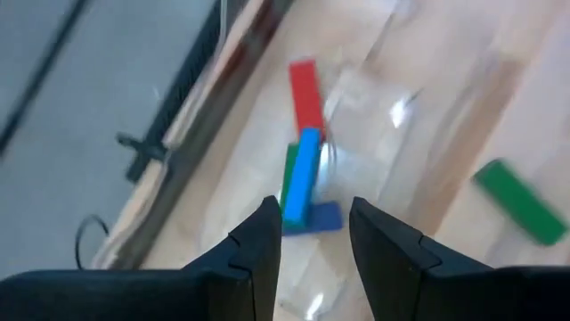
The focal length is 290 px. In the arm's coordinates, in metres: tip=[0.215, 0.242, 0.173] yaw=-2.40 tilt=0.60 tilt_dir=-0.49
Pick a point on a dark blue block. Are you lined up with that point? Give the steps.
Dark blue block: at (322, 217)
Spot straight below the gripper: (338, 220)
Gap right in the picture ≈ -0.013 m
Gap up in the picture ≈ 0.004 m
Picture right, in the arm's axes = (cos(yaw), sin(yaw)) = (cos(-2.40), sin(-2.40)) = (-0.737, -0.675)
Picture up, in the arm's axes = (-sin(yaw), cos(yaw)) = (0.675, -0.737)
Move = gap right × picture right + gap up × picture up = -0.013 × (-0.737, -0.675) + 0.004 × (0.675, -0.737) = (0.012, 0.006) m
Goal = tip + move = (0.215, 0.242) + (0.012, 0.006) = (0.227, 0.248) m
Distance to move = √(0.012² + 0.006²) = 0.013 m
Lined up (within 0.02 m)? 0.013 < 0.02, so yes
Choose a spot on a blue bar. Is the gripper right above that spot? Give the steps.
Blue bar: at (304, 174)
Spot straight below the gripper: (338, 220)
Gap right in the picture ≈ -0.021 m
Gap up in the picture ≈ 0.033 m
Picture right, in the arm's axes = (cos(yaw), sin(yaw)) = (cos(-2.40), sin(-2.40)) = (-0.737, -0.675)
Picture up, in the arm's axes = (-sin(yaw), cos(yaw)) = (0.675, -0.737)
Move = gap right × picture right + gap up × picture up = -0.021 × (-0.737, -0.675) + 0.033 × (0.675, -0.737) = (0.038, -0.010) m
Goal = tip + move = (0.215, 0.242) + (0.038, -0.010) = (0.253, 0.232) m
Distance to move = √(0.038² + (-0.010)²) = 0.039 m
Lined up (within 0.02 m)? 0.039 ≥ 0.02, so no
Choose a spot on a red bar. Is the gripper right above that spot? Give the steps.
Red bar: at (304, 94)
Spot straight below the gripper: (338, 220)
Gap right in the picture ≈ -0.025 m
Gap up in the picture ≈ 0.111 m
Picture right, in the arm's axes = (cos(yaw), sin(yaw)) = (cos(-2.40), sin(-2.40)) = (-0.737, -0.675)
Picture up, in the arm's axes = (-sin(yaw), cos(yaw)) = (0.675, -0.737)
Move = gap right × picture right + gap up × picture up = -0.025 × (-0.737, -0.675) + 0.111 × (0.675, -0.737) = (0.093, -0.065) m
Goal = tip + move = (0.215, 0.242) + (0.093, -0.065) = (0.308, 0.177) m
Distance to move = √(0.093² + (-0.065)²) = 0.113 m
Lined up (within 0.02 m)? 0.113 ≥ 0.02, so no
